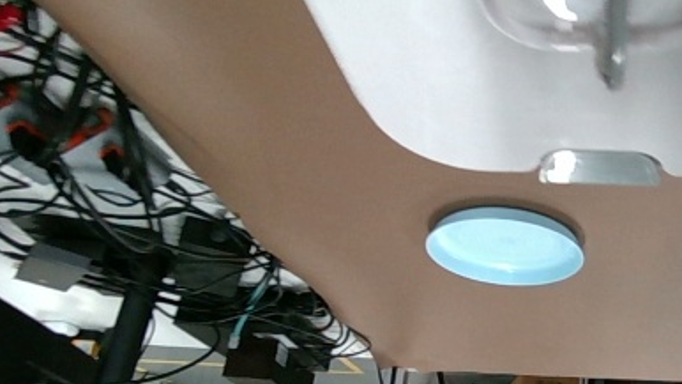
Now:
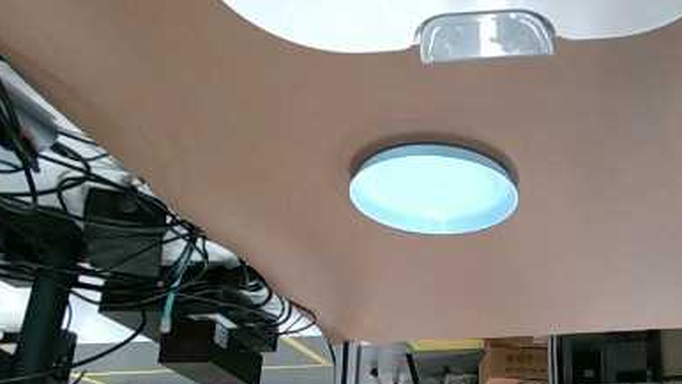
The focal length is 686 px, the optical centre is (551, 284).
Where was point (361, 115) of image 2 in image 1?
[449, 180]
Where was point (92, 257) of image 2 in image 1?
[178, 276]
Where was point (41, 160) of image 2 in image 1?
[154, 194]
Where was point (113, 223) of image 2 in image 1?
[205, 251]
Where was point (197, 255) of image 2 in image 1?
[272, 282]
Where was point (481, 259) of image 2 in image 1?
[537, 307]
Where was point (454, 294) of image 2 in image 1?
[506, 335]
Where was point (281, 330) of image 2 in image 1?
[336, 352]
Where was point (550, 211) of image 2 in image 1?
[610, 272]
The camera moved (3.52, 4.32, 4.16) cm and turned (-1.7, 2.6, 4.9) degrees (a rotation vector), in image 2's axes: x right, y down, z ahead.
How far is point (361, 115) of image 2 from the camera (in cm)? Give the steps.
Same point in image 1: (449, 180)
Lens distortion: small
With the camera's turn undone = (449, 180) rotated by (1.7, -2.6, -4.9) degrees = (407, 169)
Disparity in y = 169 - 115 = 54 px
Pixels from centre = 169 - 284 = -115 px
Depth = (focal length * move down - pixels from centre * move ahead) / disparity = (686 * 4.32 - (-115) * 4.16) / 54 = (2963.52 - (-478.4)) / 54 = 3441.92 / 54 = 63.7 cm
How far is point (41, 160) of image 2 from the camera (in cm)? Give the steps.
Same point in image 1: (154, 194)
Lens distortion: too large to triangulate
Depth ≈ 72.1 cm
